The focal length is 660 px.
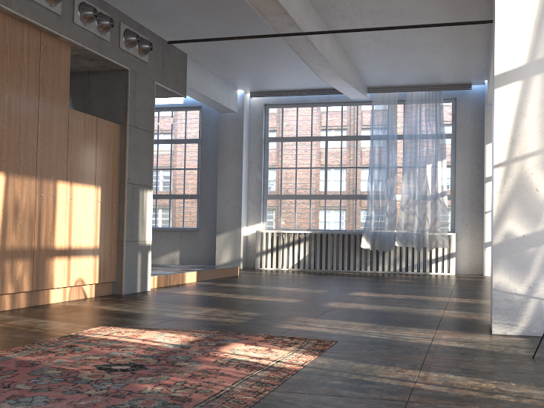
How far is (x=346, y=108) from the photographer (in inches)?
570

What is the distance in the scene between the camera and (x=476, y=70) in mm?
12352

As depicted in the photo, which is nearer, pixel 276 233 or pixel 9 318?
pixel 9 318

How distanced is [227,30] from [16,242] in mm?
5488

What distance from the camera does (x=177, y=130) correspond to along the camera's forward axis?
1565 centimetres

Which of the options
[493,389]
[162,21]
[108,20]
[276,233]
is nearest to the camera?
[493,389]

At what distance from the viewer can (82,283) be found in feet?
24.0

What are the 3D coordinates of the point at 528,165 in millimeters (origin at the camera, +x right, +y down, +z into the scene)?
(1970, -295, 4950)

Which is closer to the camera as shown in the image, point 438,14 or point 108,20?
point 108,20

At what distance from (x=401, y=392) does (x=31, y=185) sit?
467 cm

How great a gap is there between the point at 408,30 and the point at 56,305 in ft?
21.8

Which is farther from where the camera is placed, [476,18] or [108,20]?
[476,18]

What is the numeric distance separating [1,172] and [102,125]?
178 cm

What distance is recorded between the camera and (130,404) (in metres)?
2.79

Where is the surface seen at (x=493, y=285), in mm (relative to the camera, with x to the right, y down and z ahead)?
(1717, 629, 4976)

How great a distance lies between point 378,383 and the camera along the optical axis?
322 cm

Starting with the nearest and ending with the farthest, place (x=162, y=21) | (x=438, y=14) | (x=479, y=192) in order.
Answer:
1. (x=438, y=14)
2. (x=162, y=21)
3. (x=479, y=192)

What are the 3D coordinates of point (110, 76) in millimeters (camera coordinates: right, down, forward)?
(-1950, -1545, 8168)

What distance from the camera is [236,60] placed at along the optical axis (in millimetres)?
12255

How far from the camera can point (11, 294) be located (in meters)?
6.32

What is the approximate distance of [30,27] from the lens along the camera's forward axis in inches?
256

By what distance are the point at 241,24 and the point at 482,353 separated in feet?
24.1

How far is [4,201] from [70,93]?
2.55 meters
